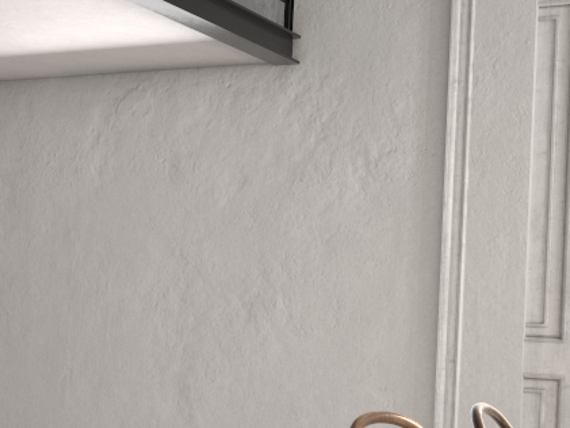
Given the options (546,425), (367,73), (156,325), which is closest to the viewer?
(546,425)

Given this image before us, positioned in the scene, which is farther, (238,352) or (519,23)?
(238,352)

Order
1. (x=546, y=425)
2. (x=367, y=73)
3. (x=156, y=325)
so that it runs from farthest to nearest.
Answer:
(x=156, y=325), (x=367, y=73), (x=546, y=425)

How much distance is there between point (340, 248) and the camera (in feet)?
20.1

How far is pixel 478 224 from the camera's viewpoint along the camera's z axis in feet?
19.0

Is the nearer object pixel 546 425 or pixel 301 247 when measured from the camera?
pixel 546 425

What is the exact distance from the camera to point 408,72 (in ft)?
19.9

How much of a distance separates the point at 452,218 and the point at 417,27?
99cm

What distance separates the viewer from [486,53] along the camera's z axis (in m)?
5.88

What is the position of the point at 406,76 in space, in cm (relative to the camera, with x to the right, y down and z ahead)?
(61, -69, 606)

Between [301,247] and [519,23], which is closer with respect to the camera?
[519,23]

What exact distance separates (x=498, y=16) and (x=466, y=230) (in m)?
1.05

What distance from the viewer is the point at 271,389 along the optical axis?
20.5 ft

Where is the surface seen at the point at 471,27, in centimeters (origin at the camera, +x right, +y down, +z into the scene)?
(91, -91, 591)

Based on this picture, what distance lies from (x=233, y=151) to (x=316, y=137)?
499mm

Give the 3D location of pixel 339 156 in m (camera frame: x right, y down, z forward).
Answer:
(0.28, -0.29, 6.19)

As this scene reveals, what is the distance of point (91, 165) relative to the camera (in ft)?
22.8

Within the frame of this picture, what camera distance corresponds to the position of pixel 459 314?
5781 mm

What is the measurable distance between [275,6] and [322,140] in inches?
31.3

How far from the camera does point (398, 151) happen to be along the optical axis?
6.04 m

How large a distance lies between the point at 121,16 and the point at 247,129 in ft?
3.67

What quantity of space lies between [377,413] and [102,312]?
15.2 feet

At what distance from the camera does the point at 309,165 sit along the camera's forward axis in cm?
627
